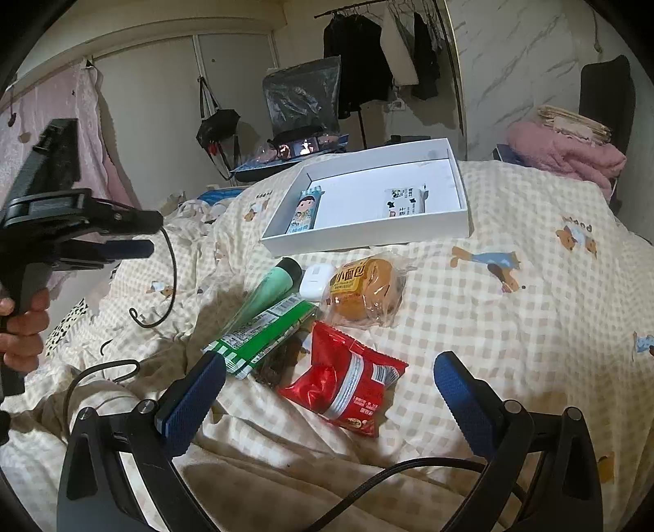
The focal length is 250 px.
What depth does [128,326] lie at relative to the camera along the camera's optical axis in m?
0.28

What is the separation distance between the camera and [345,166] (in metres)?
0.41

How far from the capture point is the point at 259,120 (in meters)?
1.68

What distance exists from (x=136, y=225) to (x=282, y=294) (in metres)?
0.18

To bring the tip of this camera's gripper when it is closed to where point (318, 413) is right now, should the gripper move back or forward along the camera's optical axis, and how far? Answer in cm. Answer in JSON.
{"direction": "forward", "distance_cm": 3.1}

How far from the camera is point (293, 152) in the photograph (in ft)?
3.02

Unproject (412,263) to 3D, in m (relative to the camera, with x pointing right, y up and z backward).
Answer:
(0.083, 0.017, -0.242)

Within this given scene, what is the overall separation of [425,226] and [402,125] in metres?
1.77

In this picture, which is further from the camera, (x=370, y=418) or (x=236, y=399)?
(x=236, y=399)

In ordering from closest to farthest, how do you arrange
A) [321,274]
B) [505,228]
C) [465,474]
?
[465,474] < [505,228] < [321,274]

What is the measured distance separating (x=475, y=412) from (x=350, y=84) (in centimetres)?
175.6

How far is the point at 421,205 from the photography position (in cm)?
27.9

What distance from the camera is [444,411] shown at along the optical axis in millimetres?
153

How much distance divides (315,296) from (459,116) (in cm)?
157.7

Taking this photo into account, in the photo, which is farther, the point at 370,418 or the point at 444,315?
the point at 444,315

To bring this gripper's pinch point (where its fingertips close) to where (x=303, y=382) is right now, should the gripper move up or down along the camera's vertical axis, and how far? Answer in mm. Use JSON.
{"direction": "down", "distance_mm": 36}

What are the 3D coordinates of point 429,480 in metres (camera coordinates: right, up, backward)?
(0.069, -0.139, -0.123)

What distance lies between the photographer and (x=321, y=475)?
0.391ft

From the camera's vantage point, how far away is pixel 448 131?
1393 mm

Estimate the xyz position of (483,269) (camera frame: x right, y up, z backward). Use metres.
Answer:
(0.135, 0.010, -0.191)

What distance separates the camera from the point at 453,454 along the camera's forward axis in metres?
0.13

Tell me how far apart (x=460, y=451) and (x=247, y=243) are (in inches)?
18.66

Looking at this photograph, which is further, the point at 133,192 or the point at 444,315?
the point at 133,192

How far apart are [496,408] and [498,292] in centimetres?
14.7

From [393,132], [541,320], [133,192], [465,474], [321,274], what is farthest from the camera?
[393,132]

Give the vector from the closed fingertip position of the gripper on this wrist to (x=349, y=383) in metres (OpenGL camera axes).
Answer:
(0.012, -0.032, -0.030)

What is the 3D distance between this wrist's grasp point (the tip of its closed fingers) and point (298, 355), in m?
0.09
